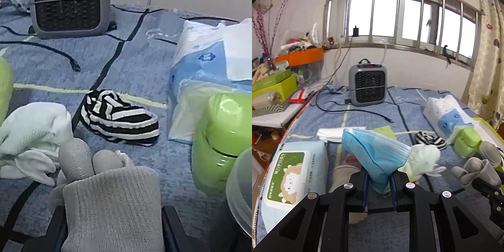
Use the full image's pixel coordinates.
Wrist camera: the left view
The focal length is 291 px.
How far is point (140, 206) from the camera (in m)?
0.101
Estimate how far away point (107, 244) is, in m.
0.091
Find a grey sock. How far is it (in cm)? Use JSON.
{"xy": [114, 230], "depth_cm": 9.5}
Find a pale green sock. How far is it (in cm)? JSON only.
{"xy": [34, 146], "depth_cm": 18.3}
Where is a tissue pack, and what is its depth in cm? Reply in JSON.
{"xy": [222, 61], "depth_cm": 20.4}
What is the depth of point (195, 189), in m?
0.203
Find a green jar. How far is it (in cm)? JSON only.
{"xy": [237, 136], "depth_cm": 16.4}
